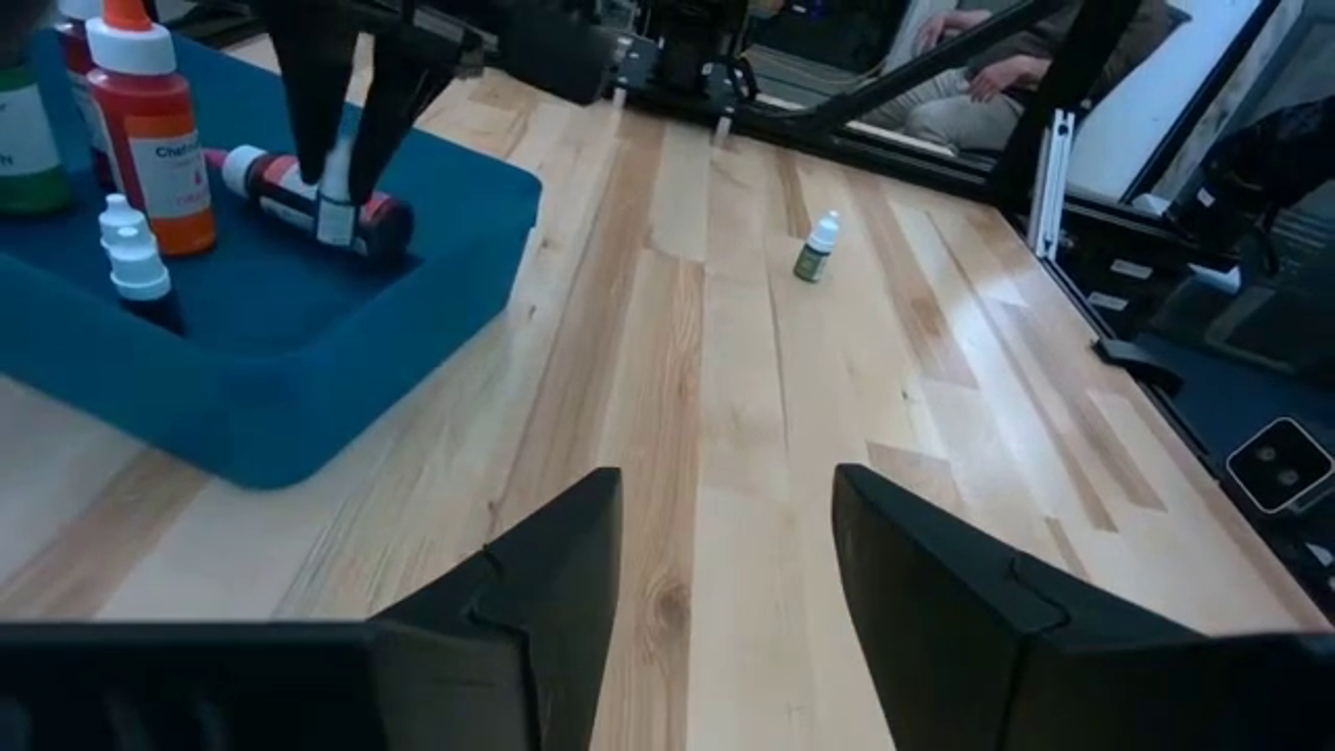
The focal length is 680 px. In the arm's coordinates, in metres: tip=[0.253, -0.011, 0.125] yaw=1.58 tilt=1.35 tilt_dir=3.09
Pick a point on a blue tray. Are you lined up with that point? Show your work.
Blue tray: pixel (322, 355)
Spot straight below the gripper: below the image
Gap right in the image ≈ -0.109 m
Gap up in the image ≈ 0.101 m
Image right, in the arm's axes = (cos(yaw), sin(yaw)) = (cos(1.58), sin(1.58)) = (-0.009, 1.000)
Image up, in the arm's axes = (-sin(yaw), cos(yaw)) = (-1.000, -0.009)
Move = gap right · image right + gap up · image up = -0.109 · (-0.009, 1.000) + 0.101 · (-1.000, -0.009) = (-0.100, -0.110) m
New position = tip + move = (0.253, -0.011) + (-0.100, -0.110) = (0.153, -0.121) m
Distance to move = √((-0.100)² + (-0.110)²) = 0.149 m
Lined up (within 0.02 m)? 0.149 ≥ 0.02, so no
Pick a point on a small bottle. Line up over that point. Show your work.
Small bottle: pixel (814, 259)
Spot straight below the gripper: below the image
Gap right in the image ≈ 0.111 m
Gap up in the image ≈ 0.352 m
Image right, in the arm's axes = (cos(yaw), sin(yaw)) = (cos(1.58), sin(1.58)) = (-0.009, 1.000)
Image up, in the arm's axes = (-sin(yaw), cos(yaw)) = (-1.000, -0.009)
Move = gap right · image right + gap up · image up = 0.111 · (-0.009, 1.000) + 0.352 · (-1.000, -0.009) = (-0.353, 0.108) m
New position = tip + move = (0.253, -0.011) + (-0.353, 0.108) = (-0.100, 0.097) m
Distance to move = √((-0.353)² + 0.108²) = 0.369 m
Lined up before the move (within 0.02 m)? 0.369 ≥ 0.02, so no
